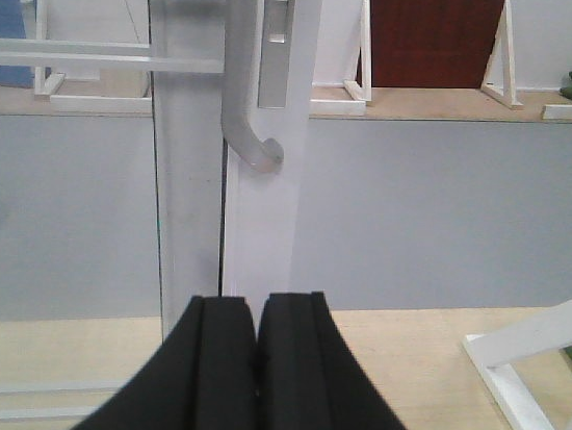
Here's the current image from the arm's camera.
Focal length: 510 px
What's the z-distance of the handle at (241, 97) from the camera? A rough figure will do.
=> approx. 0.43 meters
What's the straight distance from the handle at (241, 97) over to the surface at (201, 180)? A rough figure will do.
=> approx. 0.13 meters
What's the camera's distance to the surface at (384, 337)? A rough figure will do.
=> approx. 1.41 meters
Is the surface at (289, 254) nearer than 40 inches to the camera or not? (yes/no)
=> yes
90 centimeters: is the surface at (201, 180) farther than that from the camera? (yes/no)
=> no
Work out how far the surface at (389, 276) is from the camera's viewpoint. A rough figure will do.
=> approx. 1.66 meters
